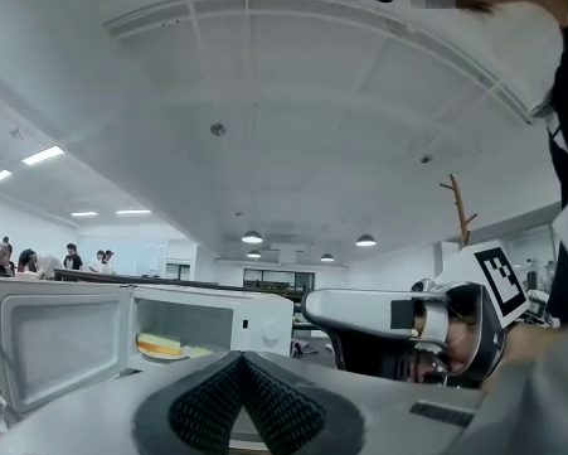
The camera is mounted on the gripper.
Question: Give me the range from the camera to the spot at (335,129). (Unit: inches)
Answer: 119.3 inches

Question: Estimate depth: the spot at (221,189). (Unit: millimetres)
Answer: 4205 millimetres

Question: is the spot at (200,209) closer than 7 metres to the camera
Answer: Yes

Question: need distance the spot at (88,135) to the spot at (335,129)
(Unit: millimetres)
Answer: 3260 millimetres

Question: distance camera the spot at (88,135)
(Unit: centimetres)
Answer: 118.8 centimetres

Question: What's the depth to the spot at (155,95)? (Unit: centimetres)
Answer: 205.1 centimetres

